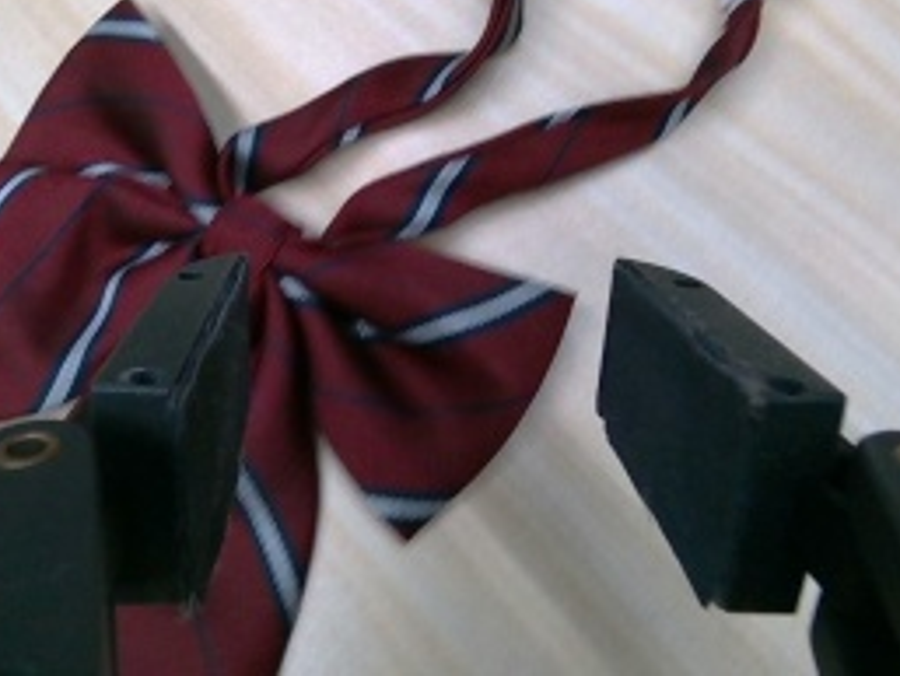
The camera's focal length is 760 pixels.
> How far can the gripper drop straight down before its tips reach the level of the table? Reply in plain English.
The fingertips are 5.0 cm off the table.
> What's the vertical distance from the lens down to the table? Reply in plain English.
The lens's height over the table is 16.1 cm.
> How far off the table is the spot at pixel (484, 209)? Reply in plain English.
Measured up from the table, the spot at pixel (484, 209) is at 0.0 cm.
